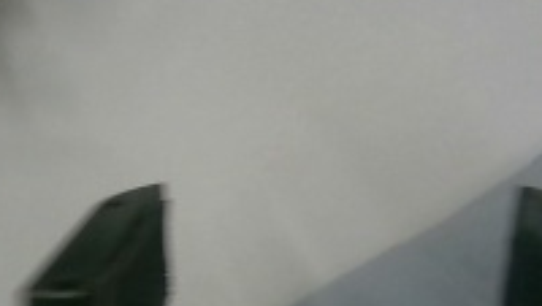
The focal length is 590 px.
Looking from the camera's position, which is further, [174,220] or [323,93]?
[323,93]

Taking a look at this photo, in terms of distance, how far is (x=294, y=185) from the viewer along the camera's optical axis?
8.23 inches

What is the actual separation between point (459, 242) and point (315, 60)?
10.2 centimetres

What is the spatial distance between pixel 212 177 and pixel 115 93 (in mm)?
67

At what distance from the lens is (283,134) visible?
225 mm

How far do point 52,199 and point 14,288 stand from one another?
0.037 m

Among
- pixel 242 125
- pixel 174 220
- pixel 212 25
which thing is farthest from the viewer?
pixel 212 25

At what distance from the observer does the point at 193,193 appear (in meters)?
0.213

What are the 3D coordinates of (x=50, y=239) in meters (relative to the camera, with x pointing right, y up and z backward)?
(-0.079, -0.031, -0.209)

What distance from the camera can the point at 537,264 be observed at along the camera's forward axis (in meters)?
0.088

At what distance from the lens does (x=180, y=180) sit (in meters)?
0.218

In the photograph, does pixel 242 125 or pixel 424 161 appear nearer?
pixel 424 161

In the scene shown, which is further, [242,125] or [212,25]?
[212,25]

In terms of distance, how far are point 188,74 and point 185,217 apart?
0.074m

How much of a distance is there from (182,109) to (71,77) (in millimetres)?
59

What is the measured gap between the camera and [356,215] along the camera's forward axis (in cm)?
19.8

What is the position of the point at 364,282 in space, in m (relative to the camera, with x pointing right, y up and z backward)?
(0.029, -0.040, -0.179)

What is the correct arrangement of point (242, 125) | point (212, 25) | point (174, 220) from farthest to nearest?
1. point (212, 25)
2. point (242, 125)
3. point (174, 220)

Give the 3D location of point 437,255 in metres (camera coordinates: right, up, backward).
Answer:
(0.052, -0.032, -0.180)

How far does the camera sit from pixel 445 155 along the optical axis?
0.208 m

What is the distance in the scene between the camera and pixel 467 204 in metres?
0.194

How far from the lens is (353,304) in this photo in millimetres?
173

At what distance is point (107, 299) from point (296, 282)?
0.399 feet
